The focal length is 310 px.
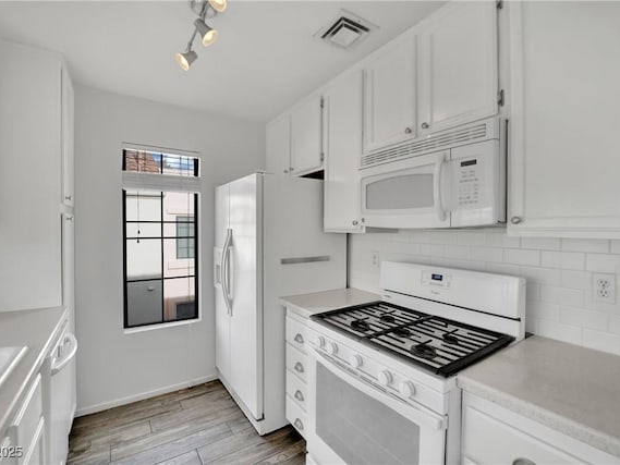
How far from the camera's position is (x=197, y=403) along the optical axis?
2.54 metres

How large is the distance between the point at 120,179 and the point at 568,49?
2.86 m

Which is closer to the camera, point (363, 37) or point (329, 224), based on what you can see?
point (363, 37)

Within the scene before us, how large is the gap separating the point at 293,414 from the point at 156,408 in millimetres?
1205

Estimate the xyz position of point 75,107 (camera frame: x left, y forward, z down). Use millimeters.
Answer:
(1789, 2329, -956)

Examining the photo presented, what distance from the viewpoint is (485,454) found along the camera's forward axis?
1.05 meters

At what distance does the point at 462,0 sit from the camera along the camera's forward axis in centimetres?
140

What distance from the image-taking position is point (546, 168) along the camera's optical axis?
1155 mm

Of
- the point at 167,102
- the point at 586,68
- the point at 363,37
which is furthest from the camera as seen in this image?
the point at 167,102

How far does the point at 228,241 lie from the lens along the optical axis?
2.42 m

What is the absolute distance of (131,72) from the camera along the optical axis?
2.12 metres

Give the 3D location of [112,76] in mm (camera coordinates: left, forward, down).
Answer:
(1413, 2185, -1115)

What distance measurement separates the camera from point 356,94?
198 centimetres

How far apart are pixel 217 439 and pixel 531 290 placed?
216 centimetres

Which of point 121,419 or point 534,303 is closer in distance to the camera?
point 534,303

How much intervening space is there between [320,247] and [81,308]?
1.93 meters

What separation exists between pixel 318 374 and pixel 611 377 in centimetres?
124

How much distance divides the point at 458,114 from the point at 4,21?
2.31 metres

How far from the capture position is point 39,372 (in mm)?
1241

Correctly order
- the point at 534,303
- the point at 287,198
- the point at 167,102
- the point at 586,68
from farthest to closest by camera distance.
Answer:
the point at 167,102 > the point at 287,198 > the point at 534,303 > the point at 586,68

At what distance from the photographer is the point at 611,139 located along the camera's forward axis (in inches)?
39.6

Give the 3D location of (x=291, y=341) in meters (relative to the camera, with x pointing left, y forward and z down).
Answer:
(0.13, 2.12, 0.76)

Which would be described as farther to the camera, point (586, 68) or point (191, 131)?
point (191, 131)
